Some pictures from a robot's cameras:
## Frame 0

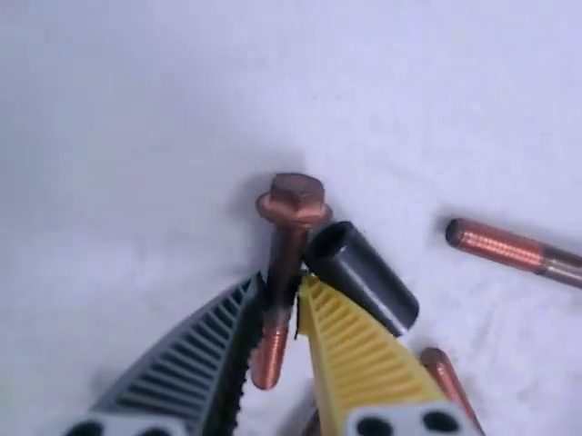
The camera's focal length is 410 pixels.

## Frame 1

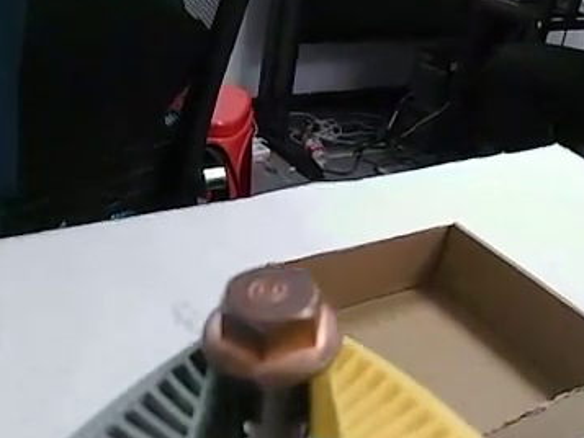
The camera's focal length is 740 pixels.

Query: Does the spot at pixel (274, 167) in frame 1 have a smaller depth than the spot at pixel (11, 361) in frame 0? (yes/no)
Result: No
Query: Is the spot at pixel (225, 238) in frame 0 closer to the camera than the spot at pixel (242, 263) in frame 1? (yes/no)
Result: Yes
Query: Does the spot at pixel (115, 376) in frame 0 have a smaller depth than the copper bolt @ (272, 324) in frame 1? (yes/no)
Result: No
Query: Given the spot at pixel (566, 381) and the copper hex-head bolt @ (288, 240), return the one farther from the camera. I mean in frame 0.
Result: spot at pixel (566, 381)
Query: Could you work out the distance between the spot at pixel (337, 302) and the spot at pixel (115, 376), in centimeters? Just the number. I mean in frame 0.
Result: 8.5
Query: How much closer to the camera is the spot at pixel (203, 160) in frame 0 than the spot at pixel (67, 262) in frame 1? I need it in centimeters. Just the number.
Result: 37.4
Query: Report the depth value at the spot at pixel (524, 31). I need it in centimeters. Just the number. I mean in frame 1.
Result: 228.9
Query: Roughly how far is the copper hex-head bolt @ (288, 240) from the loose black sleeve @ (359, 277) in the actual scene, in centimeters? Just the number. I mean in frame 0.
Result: 2.4
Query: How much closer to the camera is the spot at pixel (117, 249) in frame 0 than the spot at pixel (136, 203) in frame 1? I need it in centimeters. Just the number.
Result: 74.9
